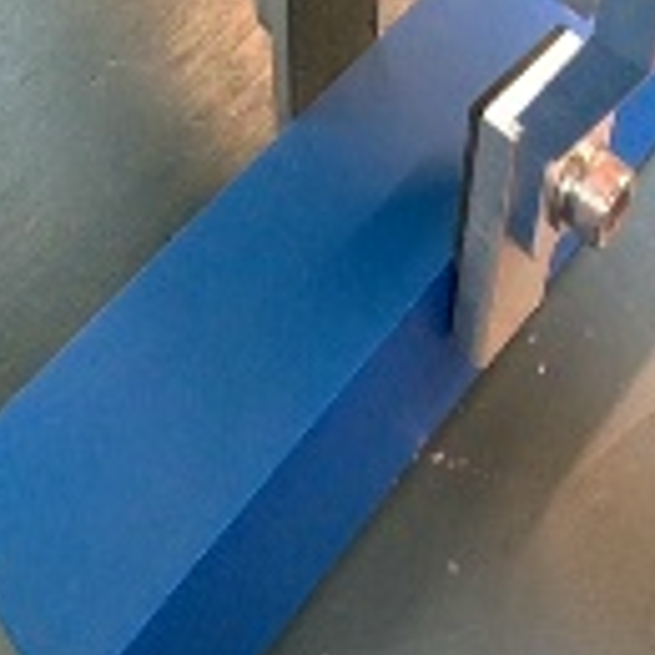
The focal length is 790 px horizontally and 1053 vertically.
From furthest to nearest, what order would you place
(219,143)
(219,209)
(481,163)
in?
1. (219,143)
2. (219,209)
3. (481,163)

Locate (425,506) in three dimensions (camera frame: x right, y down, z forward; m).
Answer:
(0.019, 0.026, 0.151)

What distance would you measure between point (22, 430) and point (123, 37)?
70 mm

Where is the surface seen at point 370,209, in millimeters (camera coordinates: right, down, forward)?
(8, -17, 151)

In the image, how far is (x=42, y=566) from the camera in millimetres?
122

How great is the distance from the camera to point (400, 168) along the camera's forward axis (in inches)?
6.13

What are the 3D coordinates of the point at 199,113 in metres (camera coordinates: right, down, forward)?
(-0.028, -0.035, 0.176)

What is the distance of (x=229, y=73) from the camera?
18.0cm

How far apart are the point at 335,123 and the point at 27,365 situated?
7.1 cm

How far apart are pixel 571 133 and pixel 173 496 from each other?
0.07 metres

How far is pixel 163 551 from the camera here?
0.400ft

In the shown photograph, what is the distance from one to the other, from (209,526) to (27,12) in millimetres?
90

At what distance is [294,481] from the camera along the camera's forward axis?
0.438 feet

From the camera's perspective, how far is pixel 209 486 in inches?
4.99

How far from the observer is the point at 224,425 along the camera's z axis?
0.13 m

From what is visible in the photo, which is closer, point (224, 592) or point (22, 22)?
point (224, 592)

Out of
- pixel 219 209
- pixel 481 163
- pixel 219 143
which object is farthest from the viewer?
pixel 219 143

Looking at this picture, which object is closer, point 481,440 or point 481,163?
point 481,163

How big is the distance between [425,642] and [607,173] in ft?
0.22

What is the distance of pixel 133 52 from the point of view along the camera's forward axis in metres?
0.17

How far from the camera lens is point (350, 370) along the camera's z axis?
13.5 cm
